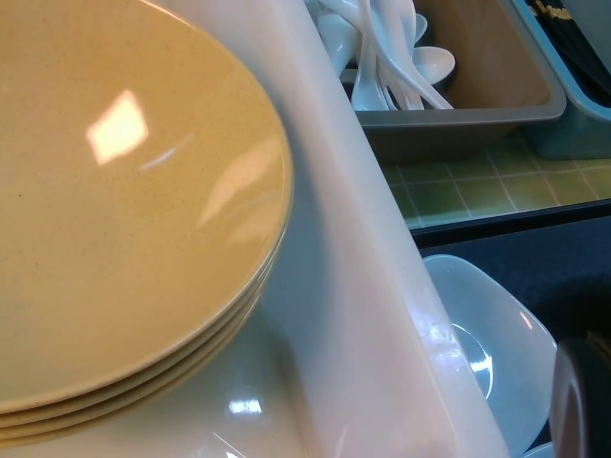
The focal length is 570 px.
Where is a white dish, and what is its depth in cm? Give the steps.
Location: (508, 342)
Edge pixels: (471, 264), (544, 424)
Span in the image = √((544 − 471)² + (424 − 264)²) = 176 px
Actual span ≈ 11.2 cm
Distance = focal length × actual span / span in the image = 570 × 11.2 / 176 = 36.3 cm
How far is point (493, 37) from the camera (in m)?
0.516
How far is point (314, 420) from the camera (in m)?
0.307
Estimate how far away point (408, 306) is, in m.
0.228
